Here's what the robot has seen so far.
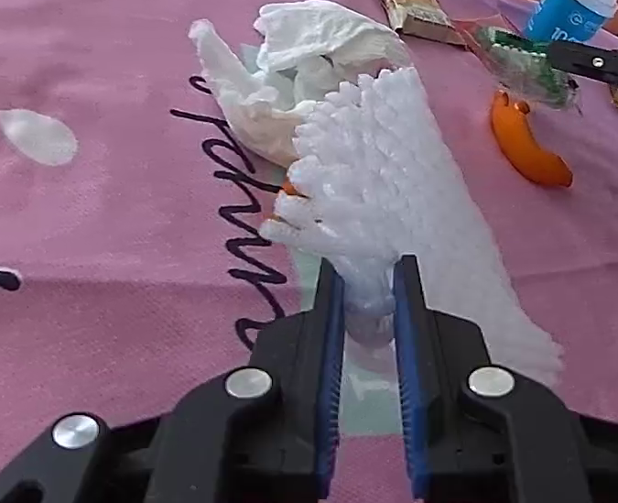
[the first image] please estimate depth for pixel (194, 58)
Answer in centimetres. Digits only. 25.5
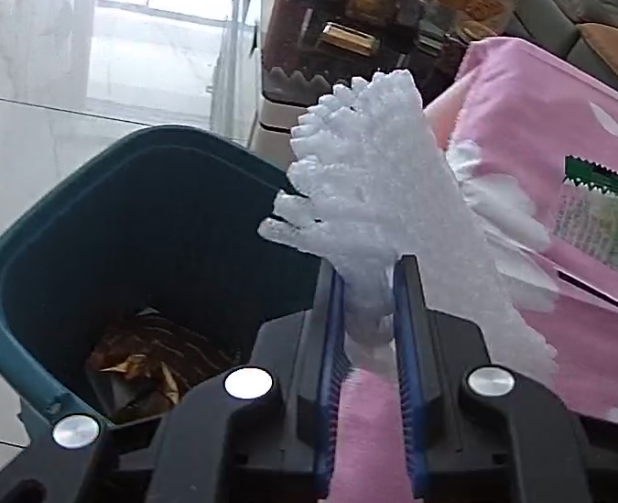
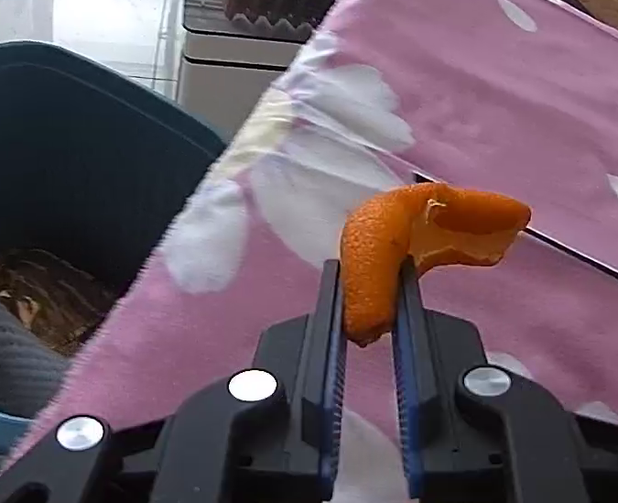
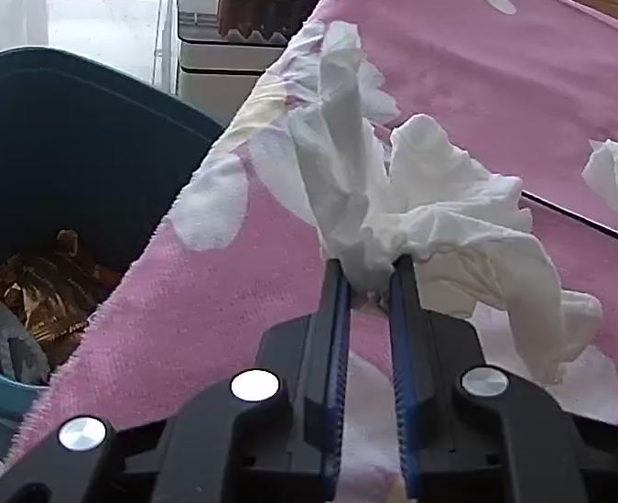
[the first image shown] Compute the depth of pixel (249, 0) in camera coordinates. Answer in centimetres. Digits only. 29.9
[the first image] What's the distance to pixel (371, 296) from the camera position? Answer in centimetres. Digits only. 12.6
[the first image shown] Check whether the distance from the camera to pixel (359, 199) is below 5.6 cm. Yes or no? No.
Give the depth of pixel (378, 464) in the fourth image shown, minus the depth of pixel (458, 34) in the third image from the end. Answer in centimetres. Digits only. -80.5
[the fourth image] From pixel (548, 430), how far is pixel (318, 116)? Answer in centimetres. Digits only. 8.9
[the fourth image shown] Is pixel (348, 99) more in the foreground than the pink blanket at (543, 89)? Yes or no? Yes.
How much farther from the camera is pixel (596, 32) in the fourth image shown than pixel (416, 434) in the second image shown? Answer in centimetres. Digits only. 29.6
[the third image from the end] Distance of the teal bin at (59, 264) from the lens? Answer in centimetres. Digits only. 30.8
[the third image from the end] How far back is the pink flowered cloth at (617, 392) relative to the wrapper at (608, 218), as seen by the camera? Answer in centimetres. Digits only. 4.8
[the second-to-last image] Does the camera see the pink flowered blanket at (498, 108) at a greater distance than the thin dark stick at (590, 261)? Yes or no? Yes.
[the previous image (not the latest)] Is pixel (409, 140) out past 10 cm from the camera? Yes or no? Yes.
